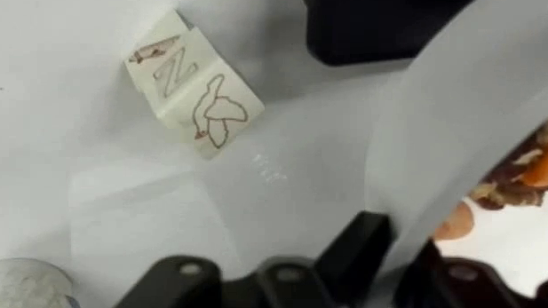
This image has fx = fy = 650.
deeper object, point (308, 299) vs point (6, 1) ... point (6, 1)
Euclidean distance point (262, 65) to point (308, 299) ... 0.20 m
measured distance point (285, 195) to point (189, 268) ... 0.23 m
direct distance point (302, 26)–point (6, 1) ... 0.13 m
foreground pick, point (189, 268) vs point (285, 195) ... point (189, 268)
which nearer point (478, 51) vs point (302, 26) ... point (478, 51)
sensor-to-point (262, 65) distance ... 0.30 m
